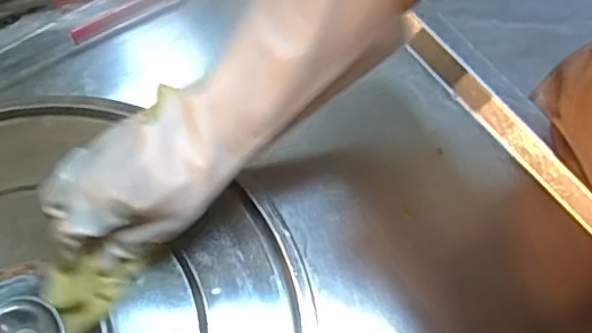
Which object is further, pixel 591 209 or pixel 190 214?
pixel 591 209

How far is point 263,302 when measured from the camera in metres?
0.443

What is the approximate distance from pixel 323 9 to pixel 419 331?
8.98 inches

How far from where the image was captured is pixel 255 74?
385 millimetres

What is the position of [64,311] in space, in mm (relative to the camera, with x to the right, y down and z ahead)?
(-160, 99, 408)

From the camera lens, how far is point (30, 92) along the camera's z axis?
0.519m

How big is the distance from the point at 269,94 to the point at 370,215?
148mm

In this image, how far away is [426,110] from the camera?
0.531 m

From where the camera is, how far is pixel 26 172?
0.470m

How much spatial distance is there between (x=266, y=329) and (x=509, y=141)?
236 mm

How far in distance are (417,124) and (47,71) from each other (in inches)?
12.14

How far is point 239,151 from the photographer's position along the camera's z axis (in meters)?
0.393

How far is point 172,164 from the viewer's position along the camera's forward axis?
15.26 inches

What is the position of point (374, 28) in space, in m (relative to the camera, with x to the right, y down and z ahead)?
(0.042, -0.077, 0.383)

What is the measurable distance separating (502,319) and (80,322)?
0.295 metres

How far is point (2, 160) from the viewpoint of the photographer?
1.546 feet

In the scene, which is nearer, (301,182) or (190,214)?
(190,214)

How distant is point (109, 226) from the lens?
15.22 inches

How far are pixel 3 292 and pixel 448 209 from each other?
0.334m

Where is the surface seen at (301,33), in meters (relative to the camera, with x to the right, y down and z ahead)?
(0.001, -0.074, 0.377)
